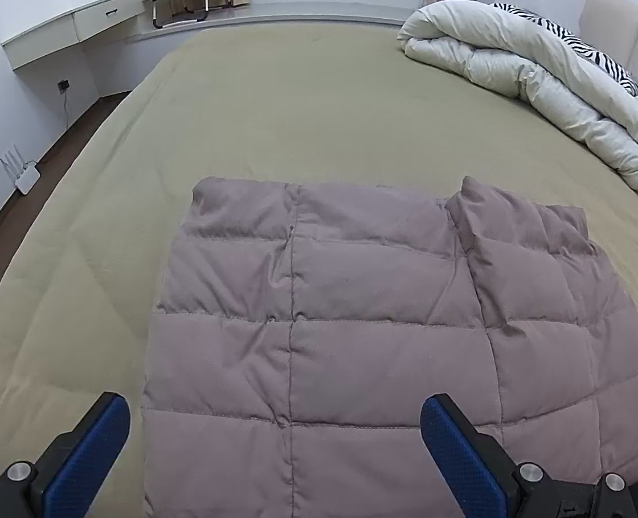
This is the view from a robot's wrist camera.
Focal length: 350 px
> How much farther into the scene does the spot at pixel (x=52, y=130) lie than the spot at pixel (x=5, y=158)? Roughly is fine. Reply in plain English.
The extra depth of the spot at pixel (x=52, y=130) over the spot at pixel (x=5, y=158) is 35 cm.
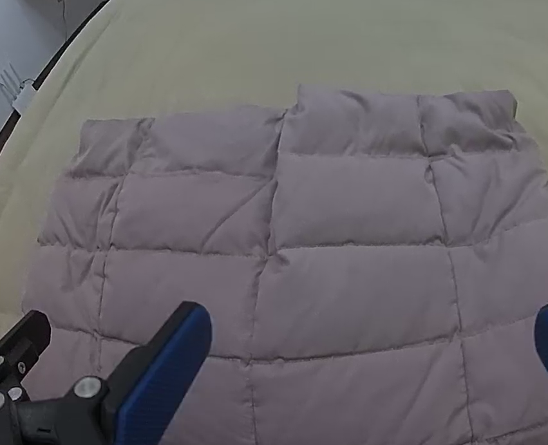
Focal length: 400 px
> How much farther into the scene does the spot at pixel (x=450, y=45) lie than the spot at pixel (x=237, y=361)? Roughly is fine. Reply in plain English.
The extra depth of the spot at pixel (x=450, y=45) over the spot at pixel (x=237, y=361) is 26 cm.
